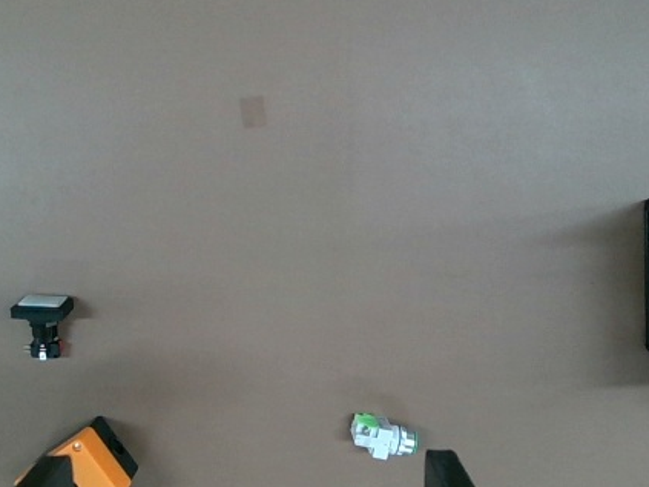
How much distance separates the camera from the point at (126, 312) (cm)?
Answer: 58.9 cm
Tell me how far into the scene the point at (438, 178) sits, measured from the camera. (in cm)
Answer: 59.6 cm
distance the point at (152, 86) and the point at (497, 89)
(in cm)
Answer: 33.8 cm
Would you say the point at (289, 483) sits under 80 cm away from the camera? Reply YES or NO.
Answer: YES
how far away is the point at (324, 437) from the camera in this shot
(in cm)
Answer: 61.3 cm
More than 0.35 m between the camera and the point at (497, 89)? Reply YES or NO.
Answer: YES
